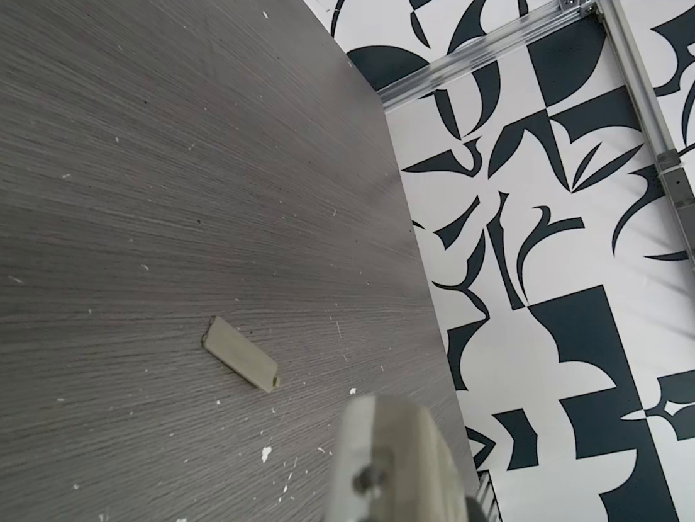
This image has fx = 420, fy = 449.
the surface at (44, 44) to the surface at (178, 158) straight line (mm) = 82
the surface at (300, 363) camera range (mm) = 346
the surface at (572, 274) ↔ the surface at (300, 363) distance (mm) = 578
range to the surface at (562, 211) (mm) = 734
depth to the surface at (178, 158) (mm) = 299
